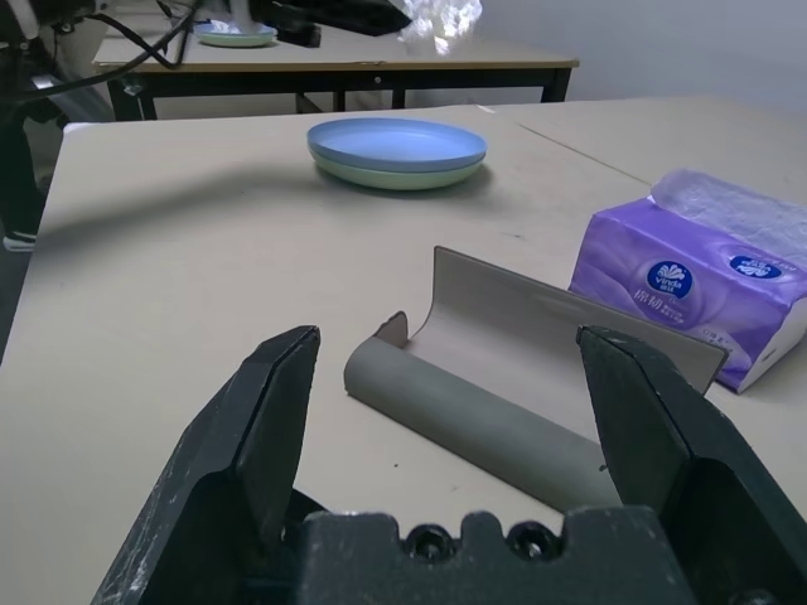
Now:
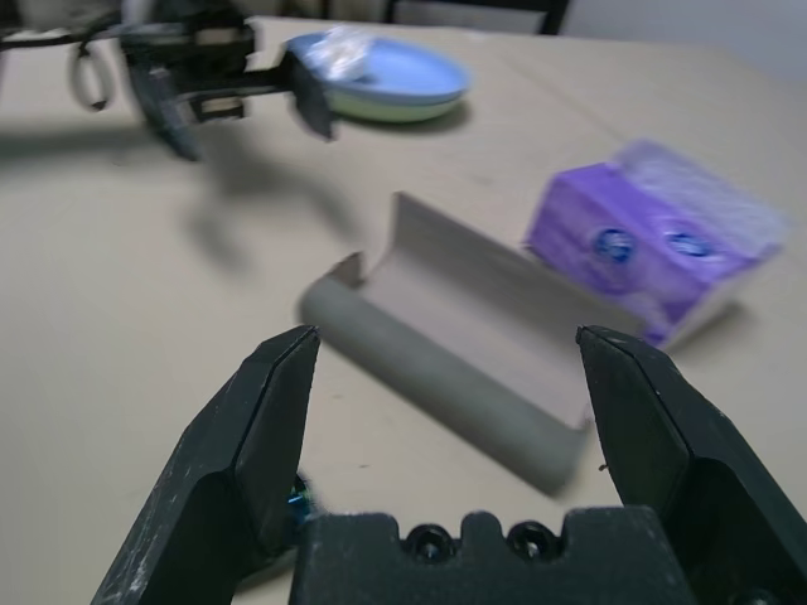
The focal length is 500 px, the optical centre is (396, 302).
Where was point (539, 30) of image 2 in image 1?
[542, 100]
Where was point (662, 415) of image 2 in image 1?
on the gripper
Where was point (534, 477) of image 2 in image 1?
hidden
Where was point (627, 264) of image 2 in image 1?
[688, 296]
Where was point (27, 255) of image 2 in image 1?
[69, 345]
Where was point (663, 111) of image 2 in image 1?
[684, 154]
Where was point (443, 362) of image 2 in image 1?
[508, 416]
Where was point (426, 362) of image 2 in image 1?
[490, 417]
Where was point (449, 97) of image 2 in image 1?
[471, 160]
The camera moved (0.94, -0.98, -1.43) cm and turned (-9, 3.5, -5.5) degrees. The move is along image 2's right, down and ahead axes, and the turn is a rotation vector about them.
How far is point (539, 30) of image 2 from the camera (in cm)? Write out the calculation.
In image 1: (542, 100)
Lens distortion: small
Without the rotation = (542, 100) rotated by (9, -3.5, 5.5) degrees = (543, 21)
Shift in y = 21 - 30 = -9 px, too small to triangulate
Depth ≈ 143.0 cm
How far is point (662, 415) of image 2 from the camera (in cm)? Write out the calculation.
In image 1: it moves with the camera, so can't triangulate
Depth ≈ 8.5 cm
